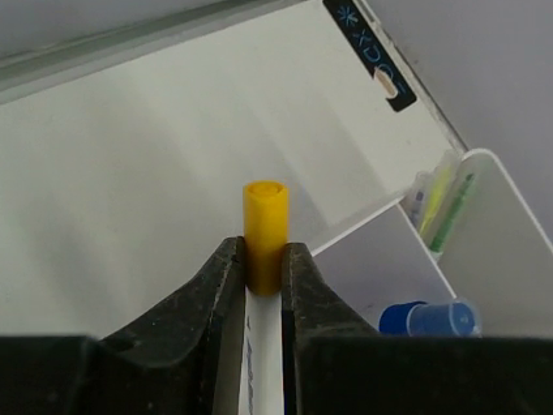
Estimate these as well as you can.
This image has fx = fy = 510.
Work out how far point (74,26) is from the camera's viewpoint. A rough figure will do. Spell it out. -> thirty-three centimetres
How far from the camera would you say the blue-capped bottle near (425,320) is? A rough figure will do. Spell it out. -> twenty centimetres
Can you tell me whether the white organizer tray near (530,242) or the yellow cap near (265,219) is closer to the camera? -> the yellow cap
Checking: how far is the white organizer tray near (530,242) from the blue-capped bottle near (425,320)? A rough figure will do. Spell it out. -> seven centimetres
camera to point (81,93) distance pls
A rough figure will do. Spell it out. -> twenty-nine centimetres
